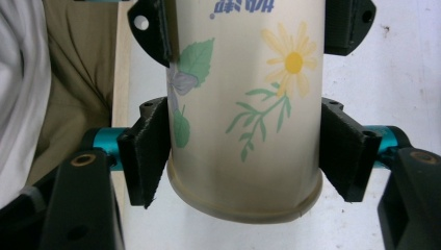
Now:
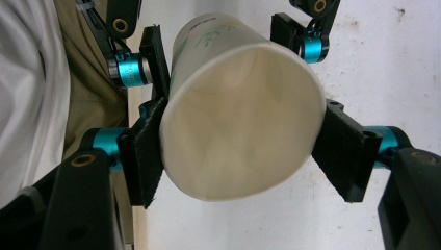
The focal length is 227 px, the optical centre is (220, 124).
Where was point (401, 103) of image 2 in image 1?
[393, 115]
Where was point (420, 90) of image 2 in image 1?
[410, 102]
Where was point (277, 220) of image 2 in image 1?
[270, 237]
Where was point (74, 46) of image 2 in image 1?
[59, 49]
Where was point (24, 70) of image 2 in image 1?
[1, 64]
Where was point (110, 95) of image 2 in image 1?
[94, 102]
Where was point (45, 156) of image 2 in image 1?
[11, 163]
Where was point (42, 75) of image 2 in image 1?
[20, 73]
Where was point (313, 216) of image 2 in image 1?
[310, 233]
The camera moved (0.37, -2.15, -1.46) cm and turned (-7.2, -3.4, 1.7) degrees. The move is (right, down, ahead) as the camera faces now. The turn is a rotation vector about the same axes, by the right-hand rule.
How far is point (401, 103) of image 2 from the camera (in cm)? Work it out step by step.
In image 1: (393, 115)
Lens distortion: small
Corrected for the turn = (393, 115) rotated by (7.2, 3.4, -1.7) degrees = (417, 79)
Shift in y = 79 - 103 = -24 px
Pixels from centre = 79 - 124 = -45 px
Depth = (focal length * move down - pixels from centre * move ahead) / shift = (227 * (-2.15) - (-45) * (-1.46)) / (-24) = (-488.05 - 65.7) / (-24) = -553.75 / (-24) = 23.1 cm
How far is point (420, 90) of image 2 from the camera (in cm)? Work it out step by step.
In image 1: (410, 102)
Lens distortion: small
Corrected for the turn = (410, 102) rotated by (7.2, 3.4, -1.7) degrees = (438, 64)
Shift in y = 64 - 90 = -26 px
Pixels from centre = 64 - 124 = -60 px
Depth = (focal length * move down - pixels from centre * move ahead) / shift = (227 * (-2.15) - (-60) * (-1.46)) / (-26) = (-488.05 - 87.6) / (-26) = -575.65 / (-26) = 22.1 cm
